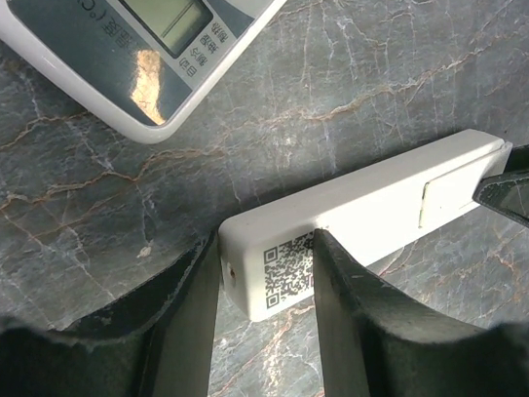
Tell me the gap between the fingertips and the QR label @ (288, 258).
roughly 1.1 centimeters
